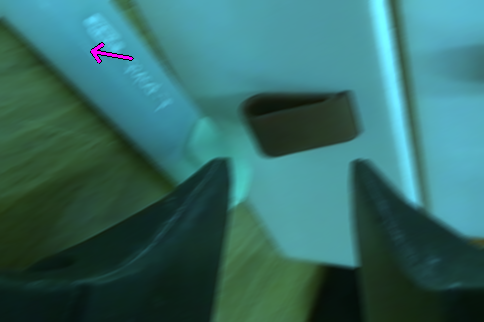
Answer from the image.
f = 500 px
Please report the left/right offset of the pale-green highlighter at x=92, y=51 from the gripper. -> Left: 1.9 inches.
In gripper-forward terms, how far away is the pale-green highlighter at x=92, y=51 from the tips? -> Approximately 0.3 inches.
